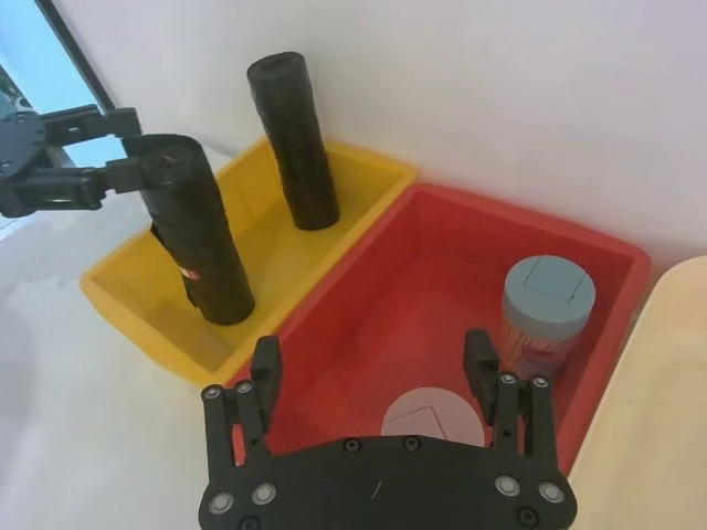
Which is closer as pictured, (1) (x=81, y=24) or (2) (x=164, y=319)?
(2) (x=164, y=319)

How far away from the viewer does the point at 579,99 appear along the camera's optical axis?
10.29 inches

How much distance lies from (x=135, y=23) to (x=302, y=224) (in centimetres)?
32.1

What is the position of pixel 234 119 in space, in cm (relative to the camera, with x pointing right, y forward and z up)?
(-14.3, 51.3, 17.3)

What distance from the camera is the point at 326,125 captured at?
0.421 meters

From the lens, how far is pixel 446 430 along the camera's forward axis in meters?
0.209

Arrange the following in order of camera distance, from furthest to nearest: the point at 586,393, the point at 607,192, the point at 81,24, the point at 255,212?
the point at 81,24 → the point at 255,212 → the point at 607,192 → the point at 586,393

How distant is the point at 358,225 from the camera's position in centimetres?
34.0

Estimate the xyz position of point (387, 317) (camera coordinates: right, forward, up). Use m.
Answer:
(0.026, 0.358, -0.043)

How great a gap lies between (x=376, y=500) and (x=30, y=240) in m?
0.562

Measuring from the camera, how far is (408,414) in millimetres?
217

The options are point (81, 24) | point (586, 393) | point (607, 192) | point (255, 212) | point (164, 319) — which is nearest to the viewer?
point (586, 393)

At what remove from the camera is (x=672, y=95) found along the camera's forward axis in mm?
229

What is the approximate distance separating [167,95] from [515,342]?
0.537 meters

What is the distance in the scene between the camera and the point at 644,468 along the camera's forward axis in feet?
0.851

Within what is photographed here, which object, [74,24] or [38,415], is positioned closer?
[38,415]

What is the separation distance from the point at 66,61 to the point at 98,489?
2.129 ft

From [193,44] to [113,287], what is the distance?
0.277 metres

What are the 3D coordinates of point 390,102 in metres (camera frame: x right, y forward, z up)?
(0.029, 0.355, 0.134)

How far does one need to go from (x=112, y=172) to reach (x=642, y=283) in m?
0.313

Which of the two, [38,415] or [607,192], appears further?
[38,415]

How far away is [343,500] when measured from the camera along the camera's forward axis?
101 mm

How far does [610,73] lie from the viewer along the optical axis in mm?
241
